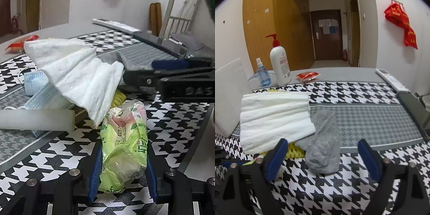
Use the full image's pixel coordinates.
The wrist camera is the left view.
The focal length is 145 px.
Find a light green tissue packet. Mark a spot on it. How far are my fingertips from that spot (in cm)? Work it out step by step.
Where the fingertips would meet: at (122, 145), depth ≈ 13.1 cm
Light green tissue packet: at (123, 145), depth ≈ 10.2 cm
Ahead = object depth − fingertip depth = 10.2 − 13.1 = -2.9 cm
Right of the fingertips ≈ 0.1 cm
Down from the fingertips ≈ -0.7 cm
Total distance = √(ahead² + right² + down²) = √((-2.9)² + 0.1² + (-0.7)²) = 3.0 cm
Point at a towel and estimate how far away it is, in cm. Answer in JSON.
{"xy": [79, 75], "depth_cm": 12.5}
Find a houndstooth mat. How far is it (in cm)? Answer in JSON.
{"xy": [65, 148], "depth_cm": 13.5}
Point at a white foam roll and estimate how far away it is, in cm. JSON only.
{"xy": [34, 119], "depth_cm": 12.9}
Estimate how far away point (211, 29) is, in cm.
159.4
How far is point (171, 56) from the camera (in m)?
0.351
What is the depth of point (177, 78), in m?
0.106
